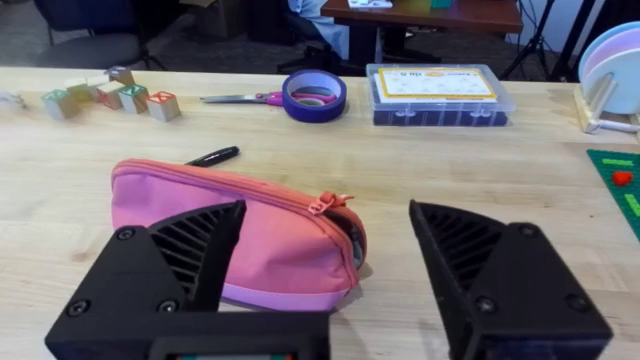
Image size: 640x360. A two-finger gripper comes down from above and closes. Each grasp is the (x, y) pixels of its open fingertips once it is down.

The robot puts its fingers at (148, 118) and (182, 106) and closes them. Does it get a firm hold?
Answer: Yes

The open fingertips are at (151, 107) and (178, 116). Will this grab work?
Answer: Yes

